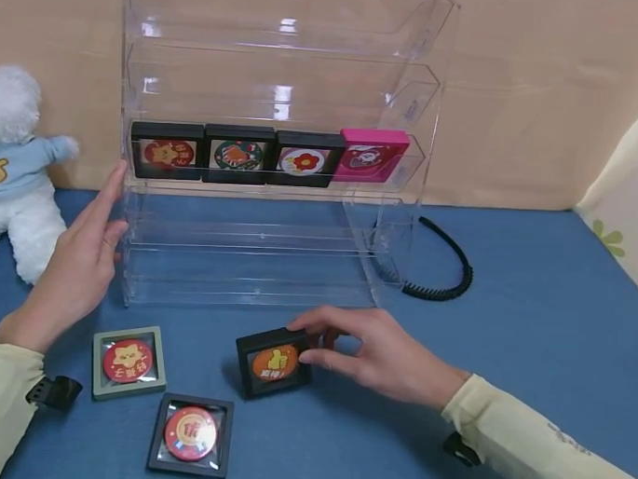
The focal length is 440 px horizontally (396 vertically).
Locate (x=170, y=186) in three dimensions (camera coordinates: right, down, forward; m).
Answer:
(-0.207, -0.081, 0.595)

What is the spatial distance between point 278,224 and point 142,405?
312mm

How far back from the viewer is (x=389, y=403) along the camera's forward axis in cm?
50.5

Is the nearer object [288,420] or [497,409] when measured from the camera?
[497,409]

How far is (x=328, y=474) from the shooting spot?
1.458 feet

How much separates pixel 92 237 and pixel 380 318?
0.908 ft

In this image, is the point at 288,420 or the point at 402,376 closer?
the point at 402,376

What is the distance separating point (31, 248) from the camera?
0.446 meters

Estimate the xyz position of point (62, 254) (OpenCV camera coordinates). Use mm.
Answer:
(-226, 17, 361)

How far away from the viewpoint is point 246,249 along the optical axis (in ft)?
1.940

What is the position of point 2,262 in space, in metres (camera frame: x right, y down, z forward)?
(-0.374, 0.034, 0.471)

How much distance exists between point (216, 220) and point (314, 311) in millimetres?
244

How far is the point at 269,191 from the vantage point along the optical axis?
0.663 m

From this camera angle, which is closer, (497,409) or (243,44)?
(497,409)

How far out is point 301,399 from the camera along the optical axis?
479 mm

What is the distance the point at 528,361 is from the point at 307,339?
26.3cm

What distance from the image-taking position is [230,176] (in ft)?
1.516

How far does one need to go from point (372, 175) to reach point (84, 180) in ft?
1.270

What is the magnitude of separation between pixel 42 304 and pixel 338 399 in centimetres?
31.5

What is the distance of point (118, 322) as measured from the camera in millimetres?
479

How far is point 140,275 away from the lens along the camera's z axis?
0.521 meters
